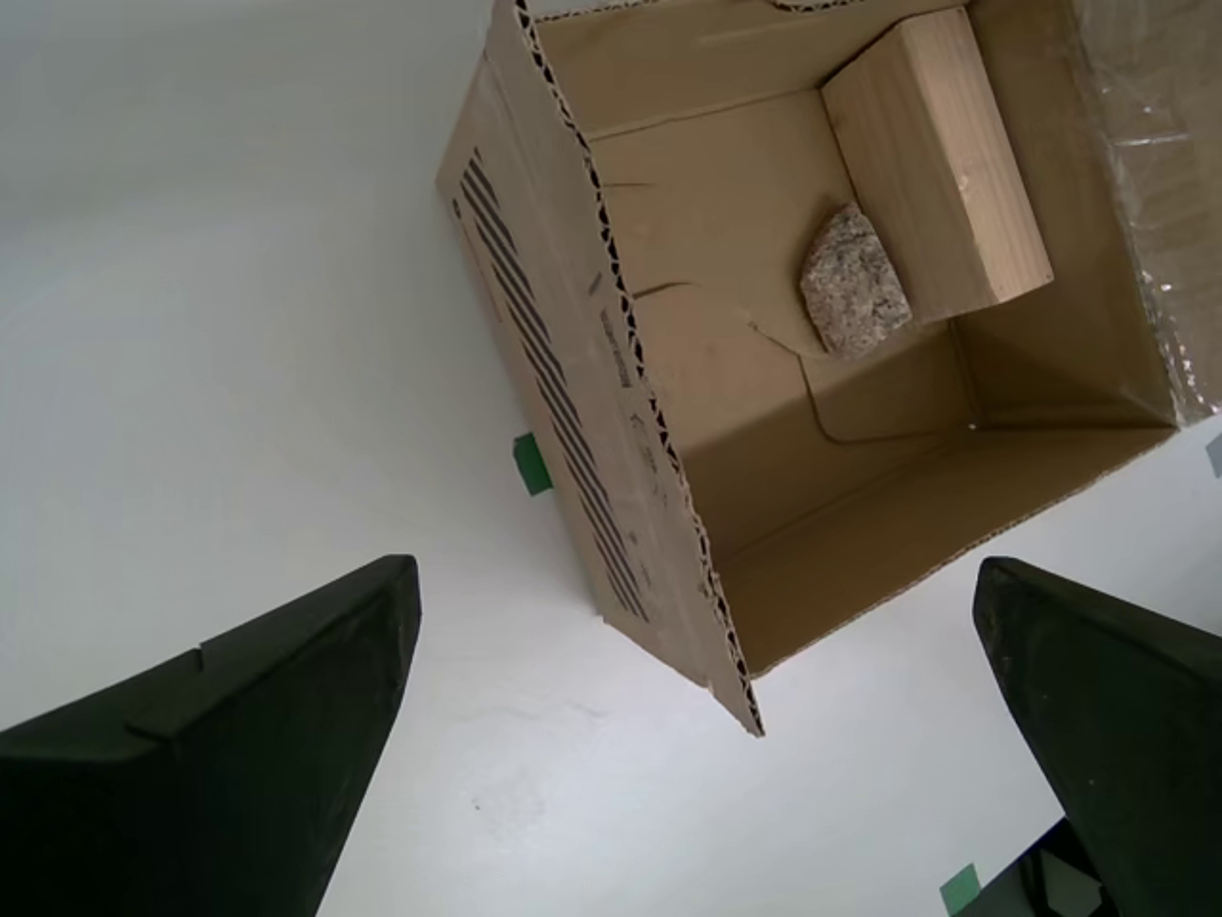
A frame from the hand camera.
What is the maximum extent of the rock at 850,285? 0.058 metres
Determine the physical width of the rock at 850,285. 0.041 metres
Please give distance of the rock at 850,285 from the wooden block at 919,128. 0.070 metres
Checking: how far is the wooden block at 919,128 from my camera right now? 0.318 metres
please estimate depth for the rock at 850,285 0.340 metres
